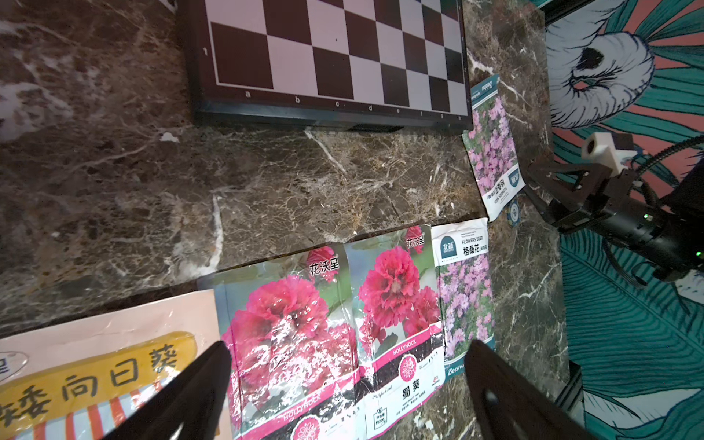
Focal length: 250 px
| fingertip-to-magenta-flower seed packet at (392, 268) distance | 152 millimetres. |
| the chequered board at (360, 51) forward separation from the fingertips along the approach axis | 166 millimetres. |
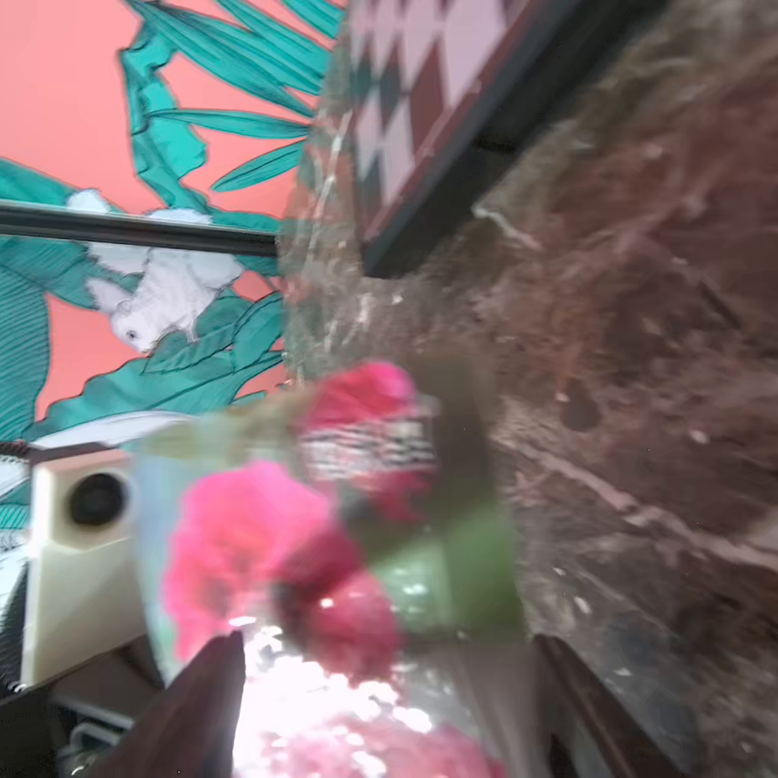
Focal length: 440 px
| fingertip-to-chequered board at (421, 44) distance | 197 millimetres. |
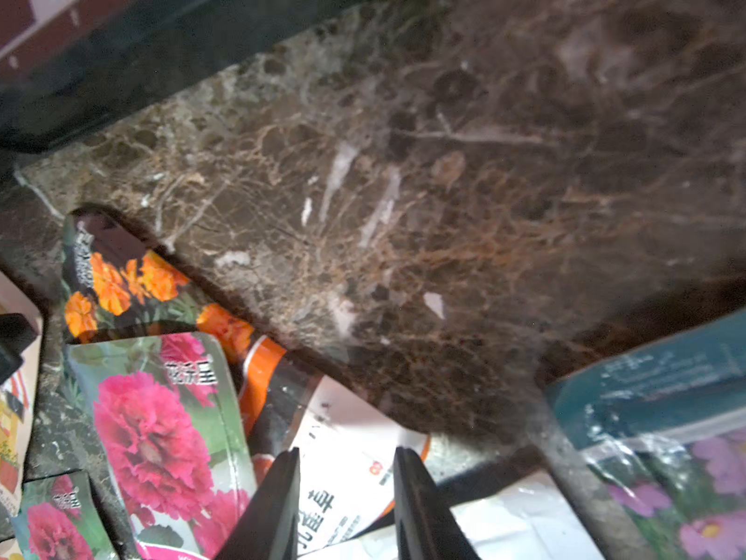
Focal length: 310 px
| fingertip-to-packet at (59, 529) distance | 240 millimetres. |
